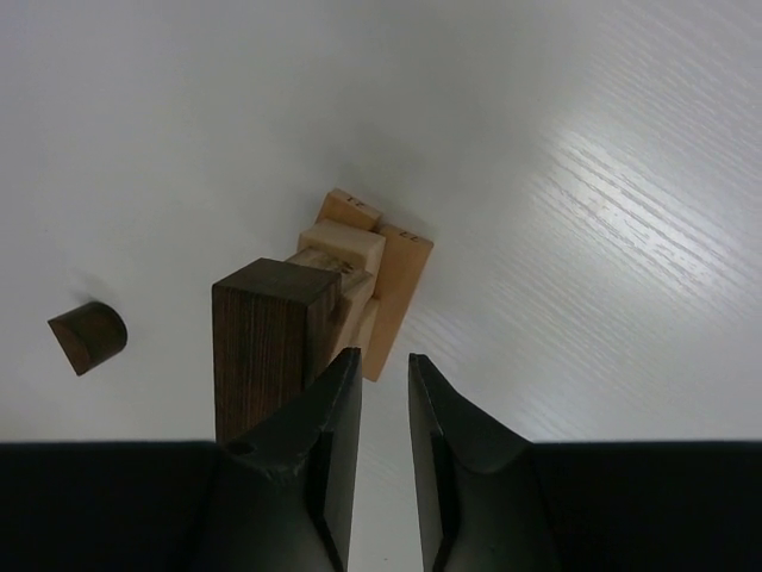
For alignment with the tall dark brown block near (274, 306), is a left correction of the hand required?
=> yes
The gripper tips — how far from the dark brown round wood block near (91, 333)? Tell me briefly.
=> The fingertips are 197 mm from the dark brown round wood block near (91, 333).
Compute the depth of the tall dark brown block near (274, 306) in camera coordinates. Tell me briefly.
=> That's 130 mm.
